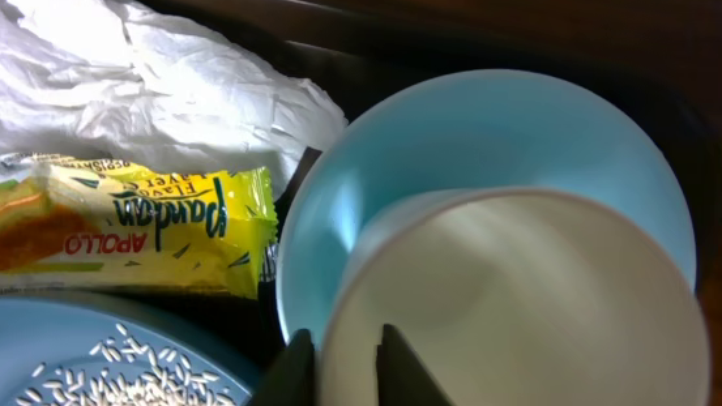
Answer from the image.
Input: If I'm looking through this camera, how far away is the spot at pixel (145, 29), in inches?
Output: It's 5.2 inches away.
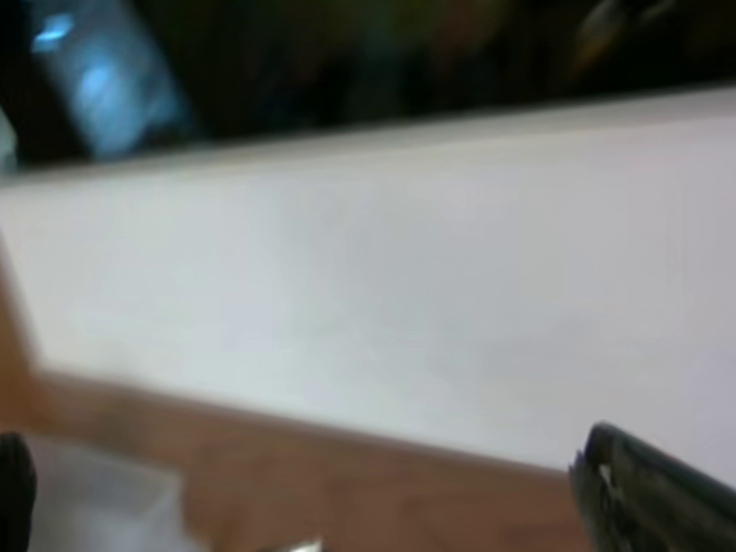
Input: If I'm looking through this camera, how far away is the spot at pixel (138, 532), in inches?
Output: It's 21.4 inches away.
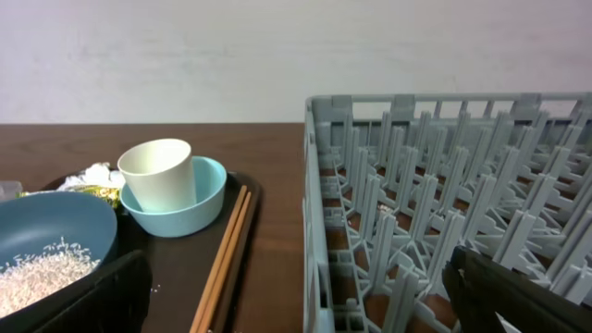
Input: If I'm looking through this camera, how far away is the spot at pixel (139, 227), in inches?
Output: It's 13.9 inches away.
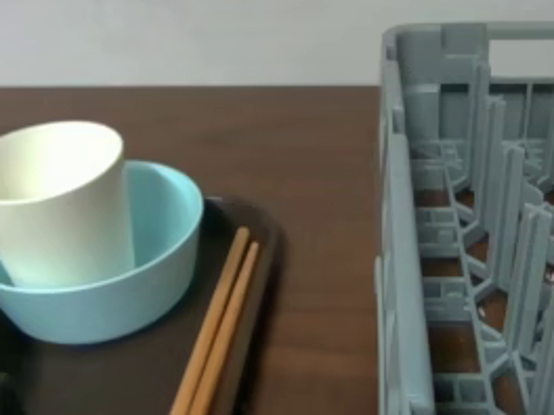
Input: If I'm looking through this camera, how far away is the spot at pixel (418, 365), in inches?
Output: It's 7.5 inches away.
